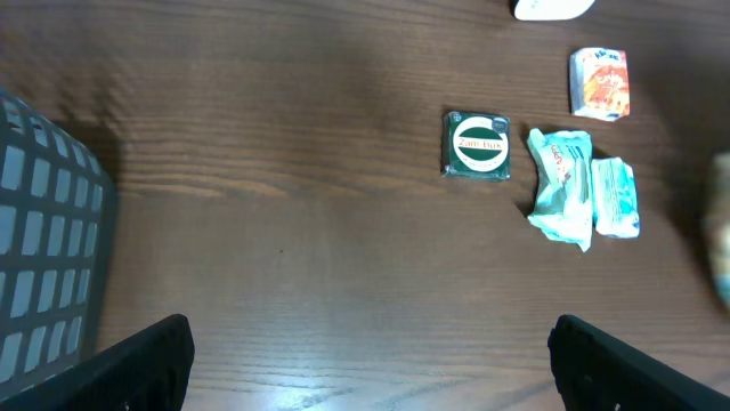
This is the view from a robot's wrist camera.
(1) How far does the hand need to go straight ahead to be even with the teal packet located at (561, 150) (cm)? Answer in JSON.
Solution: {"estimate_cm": 29}
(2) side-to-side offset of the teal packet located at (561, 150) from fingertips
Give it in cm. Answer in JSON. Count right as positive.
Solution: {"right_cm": 19}
